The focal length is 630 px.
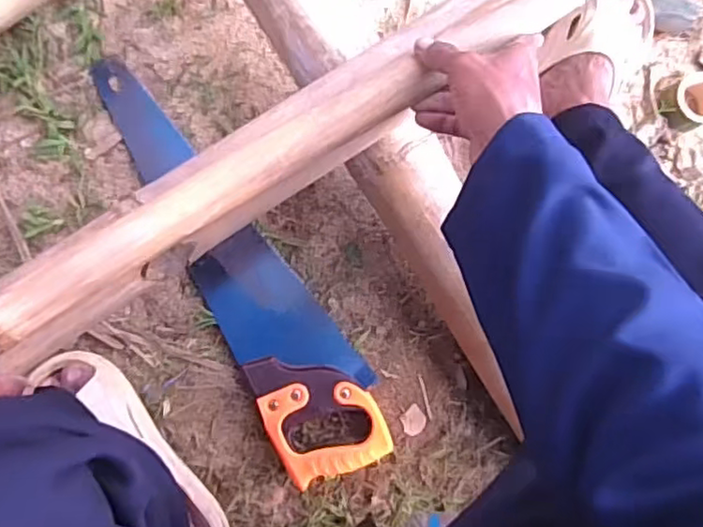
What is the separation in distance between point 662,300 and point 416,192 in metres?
0.294

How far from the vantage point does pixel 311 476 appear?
674mm

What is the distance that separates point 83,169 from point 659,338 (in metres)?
0.572

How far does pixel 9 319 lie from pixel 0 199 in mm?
282

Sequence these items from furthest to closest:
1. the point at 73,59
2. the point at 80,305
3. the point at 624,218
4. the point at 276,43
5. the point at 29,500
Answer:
the point at 73,59 → the point at 276,43 → the point at 80,305 → the point at 624,218 → the point at 29,500

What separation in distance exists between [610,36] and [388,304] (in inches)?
15.21

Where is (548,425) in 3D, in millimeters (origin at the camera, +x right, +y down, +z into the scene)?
(112, 91, 358)

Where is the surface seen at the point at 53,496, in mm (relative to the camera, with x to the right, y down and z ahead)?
(-120, 94, 256)

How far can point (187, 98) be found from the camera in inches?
27.13

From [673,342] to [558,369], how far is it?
6.1cm

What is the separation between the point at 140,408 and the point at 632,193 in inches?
20.29

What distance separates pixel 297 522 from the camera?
2.279 feet

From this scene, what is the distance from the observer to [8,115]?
659mm

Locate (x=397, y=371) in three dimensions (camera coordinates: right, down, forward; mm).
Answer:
(53, 124, 724)

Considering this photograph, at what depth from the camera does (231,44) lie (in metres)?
0.701

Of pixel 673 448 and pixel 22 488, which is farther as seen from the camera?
pixel 673 448

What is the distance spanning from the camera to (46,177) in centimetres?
66.1

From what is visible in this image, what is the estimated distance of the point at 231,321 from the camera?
0.683 meters

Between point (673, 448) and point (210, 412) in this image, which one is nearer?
point (673, 448)

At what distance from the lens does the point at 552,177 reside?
390mm

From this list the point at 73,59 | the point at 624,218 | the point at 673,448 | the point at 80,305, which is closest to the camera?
the point at 673,448

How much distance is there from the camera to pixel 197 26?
27.16 inches
